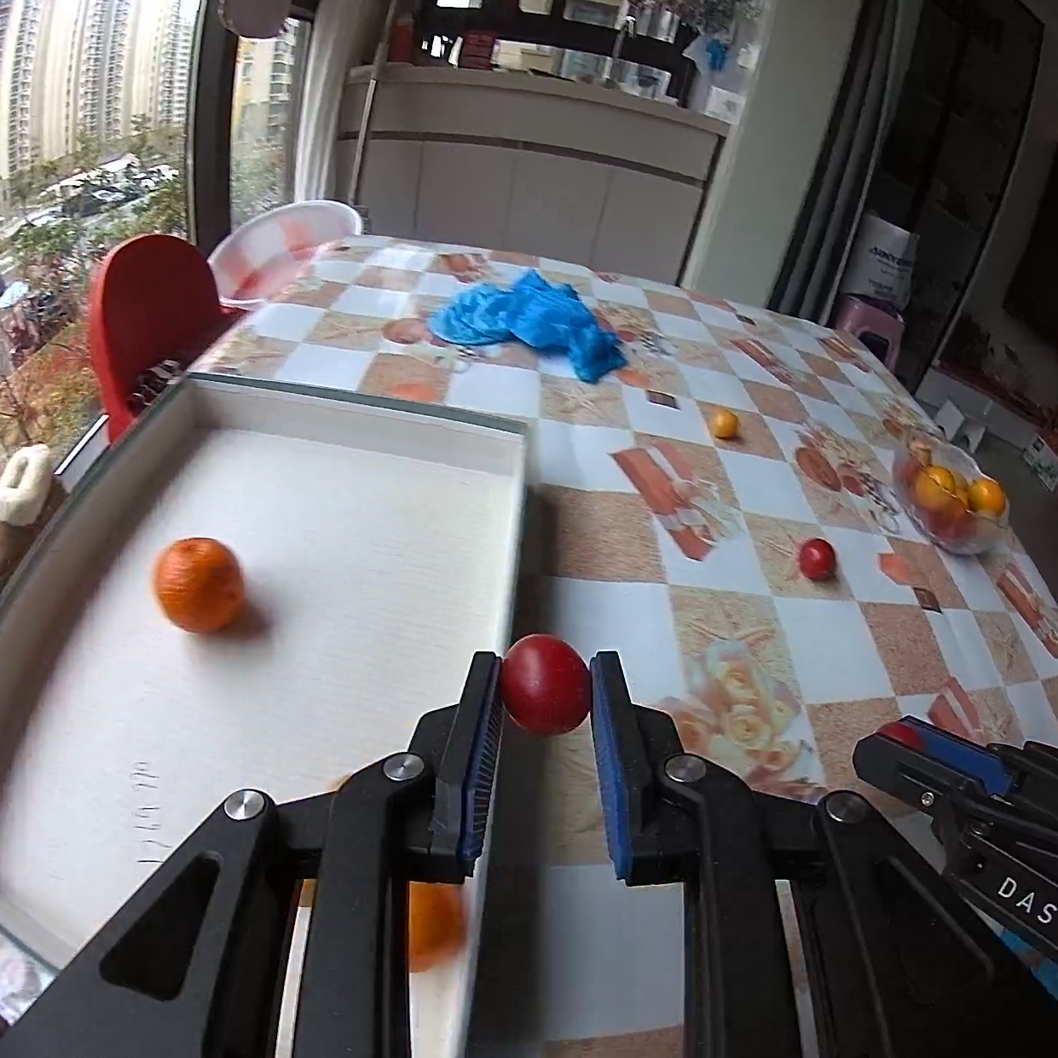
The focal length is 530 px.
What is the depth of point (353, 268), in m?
0.483
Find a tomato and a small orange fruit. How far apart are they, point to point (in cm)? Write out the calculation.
Tomato: pixel (543, 679), depth ≈ 10.7 cm
Small orange fruit: pixel (198, 579), depth ≈ 16.2 cm
Gap across the image ≈ 12.8 cm
Depth gap = 16.2 - 10.7 = 5.5 cm
Straight-line distance = √(gap across the image² + depth gap²) = √(12.8² + 5.5²) = 13.9 cm
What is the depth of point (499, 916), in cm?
13.8
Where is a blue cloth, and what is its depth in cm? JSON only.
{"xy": [539, 313], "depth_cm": 39.8}
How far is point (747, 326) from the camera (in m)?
0.580
